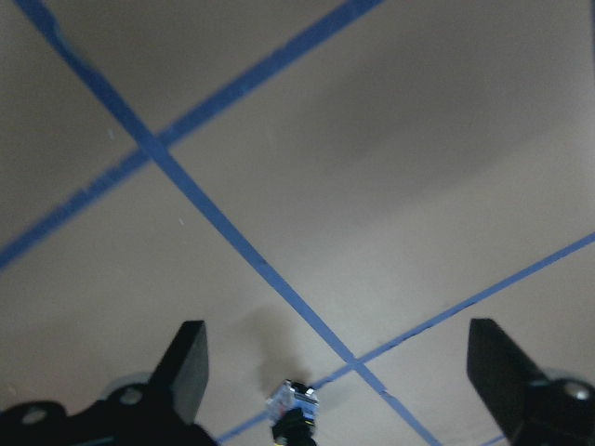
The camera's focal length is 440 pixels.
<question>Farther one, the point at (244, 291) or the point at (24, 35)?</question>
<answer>The point at (244, 291).</answer>
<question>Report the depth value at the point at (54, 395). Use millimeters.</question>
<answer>328mm.</answer>
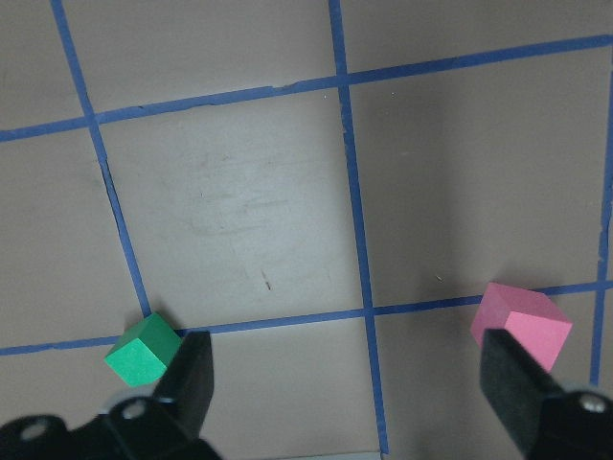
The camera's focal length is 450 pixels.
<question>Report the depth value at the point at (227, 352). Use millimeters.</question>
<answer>498mm.</answer>
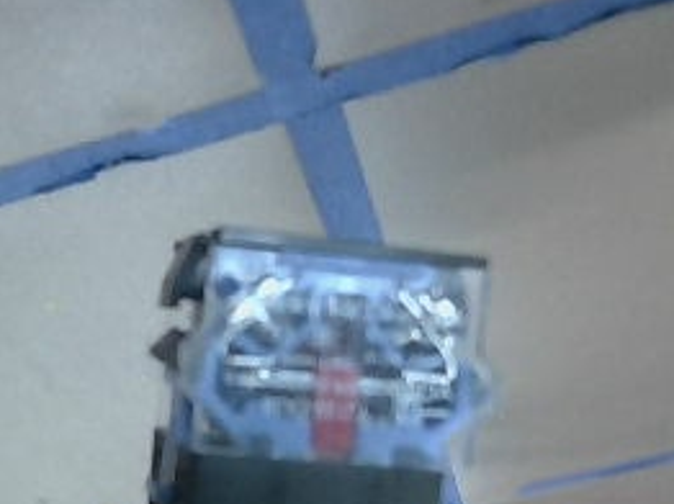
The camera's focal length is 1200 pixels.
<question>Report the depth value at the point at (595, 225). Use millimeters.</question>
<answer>255mm.</answer>
